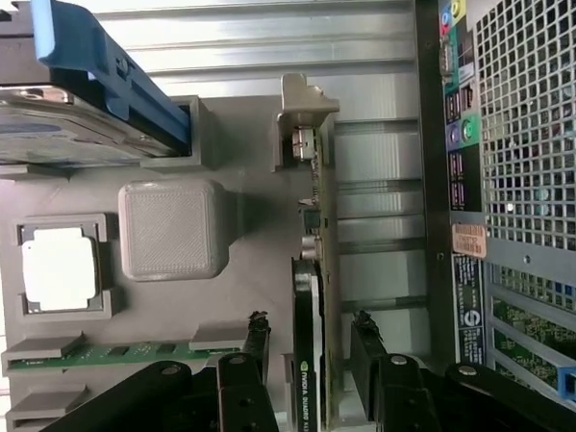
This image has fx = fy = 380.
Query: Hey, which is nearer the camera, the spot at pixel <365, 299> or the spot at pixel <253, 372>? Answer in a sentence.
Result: In this photo, of the spot at pixel <365, 299> and the spot at pixel <253, 372>, the one closer to the camera is the spot at pixel <253, 372>.
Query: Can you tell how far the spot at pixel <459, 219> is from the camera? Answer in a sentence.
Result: The estimated depth of the spot at pixel <459, 219> from the camera is 0.22m.
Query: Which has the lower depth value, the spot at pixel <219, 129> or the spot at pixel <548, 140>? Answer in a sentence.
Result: Between the spot at pixel <219, 129> and the spot at pixel <548, 140>, the one closer to the camera is the spot at pixel <548, 140>.
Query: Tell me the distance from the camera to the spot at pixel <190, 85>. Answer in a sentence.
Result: Looking through the camera, the spot at pixel <190, 85> is about 0.25m away.
